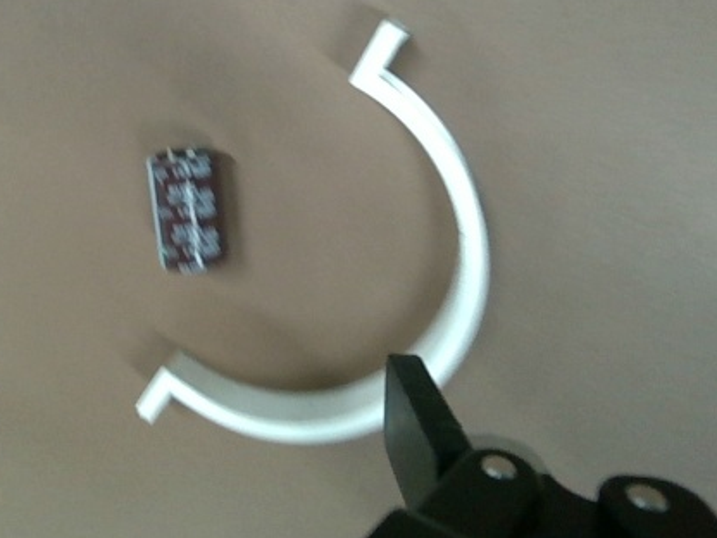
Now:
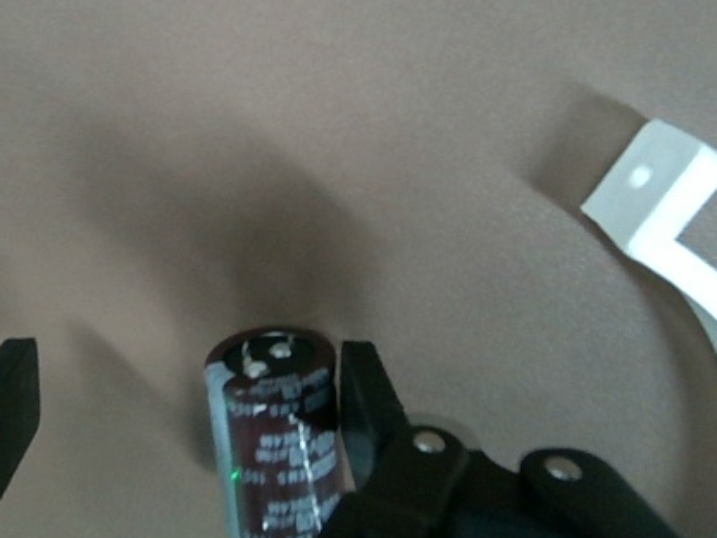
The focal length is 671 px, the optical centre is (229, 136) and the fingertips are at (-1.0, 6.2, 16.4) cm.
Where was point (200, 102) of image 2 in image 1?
[152, 17]
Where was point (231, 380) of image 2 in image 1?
[158, 162]
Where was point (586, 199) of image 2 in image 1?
[356, 63]
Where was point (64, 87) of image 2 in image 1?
[81, 10]
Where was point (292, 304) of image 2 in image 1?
[198, 129]
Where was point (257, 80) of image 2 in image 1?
[182, 3]
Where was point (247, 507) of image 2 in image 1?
[158, 228]
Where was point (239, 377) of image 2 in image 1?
[163, 161]
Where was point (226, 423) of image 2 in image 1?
[154, 185]
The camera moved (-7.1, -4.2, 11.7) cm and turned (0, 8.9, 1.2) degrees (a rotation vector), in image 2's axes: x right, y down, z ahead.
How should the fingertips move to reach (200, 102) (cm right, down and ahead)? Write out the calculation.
Match in image 1: (152, 17)
Lens distortion: small
Without the rotation = (152, 17) rotated by (0, -8.9, -1.2) degrees = (41, 16)
Parallax in x = 41 - 200 = -159 px
Pixels from centre = 41 - 229 = -188 px
Depth = (focal length × move right - pixels from centre × move ahead) / parallax = (671 × (-7.1) - (-188) × 11.7) / (-159) = (-4764.1 - (-2199.6)) / (-159) = -2564.5 / (-159) = 16.1 cm
Right of the camera = (x - centre x) × depth / focal length = (200 - 229) × 16.1 / 671 = -0.7 cm
Down from the camera = (y - centre y) × depth / focal length = (102 - 136) × 16.1 / 671 = -0.8 cm
From the fingertips = (right, down, depth) - fingertips = (-0.7, -0.8, 16.1) - (-1.0, 6.2, 16.4) = (0.3, -7.0, -0.3) cm
Between the fingers? no
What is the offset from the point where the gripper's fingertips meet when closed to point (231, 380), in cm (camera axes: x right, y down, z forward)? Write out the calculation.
Match in image 1: (158, 162)
Lens distortion: small
Without the rotation = (158, 162) rotated by (0, -8.9, -1.2) degrees = (51, 165)
Parallax in y = 165 - 380 = -215 px
Pixels from centre = 165 - 136 = 29 px
Depth = (focal length × move down - pixels from centre × move ahead) / parallax = (671 × (-4.2) - 29 × 11.7) / (-215) = (-2818.2 - 339.3) / (-215) = -3157.5 / (-215) = 14.7 cm
Right of the camera = (x - centre x) × depth / focal length = (231 - 229) × 14.7 / 671 = 0.0 cm
Down from the camera = (y - centre y) × depth / focal length = (380 - 136) × 14.7 / 671 = 5.3 cm
From the fingertips = (right, down, depth) - fingertips = (0.0, 5.3, 14.7) - (-1.0, 6.2, 16.4) = (1.0, -0.9, -1.7) cm
Between the fingers? yes
